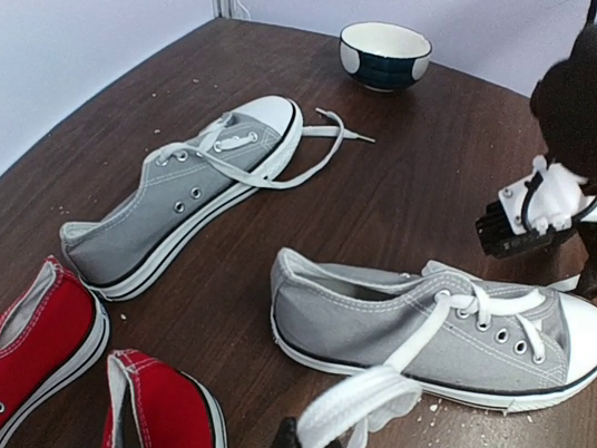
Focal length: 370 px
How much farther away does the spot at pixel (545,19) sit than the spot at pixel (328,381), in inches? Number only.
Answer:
7.5
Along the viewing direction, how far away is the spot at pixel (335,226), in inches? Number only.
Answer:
12.2
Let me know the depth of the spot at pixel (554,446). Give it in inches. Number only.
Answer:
7.4
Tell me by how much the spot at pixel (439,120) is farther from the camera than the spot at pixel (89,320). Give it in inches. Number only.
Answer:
7.4
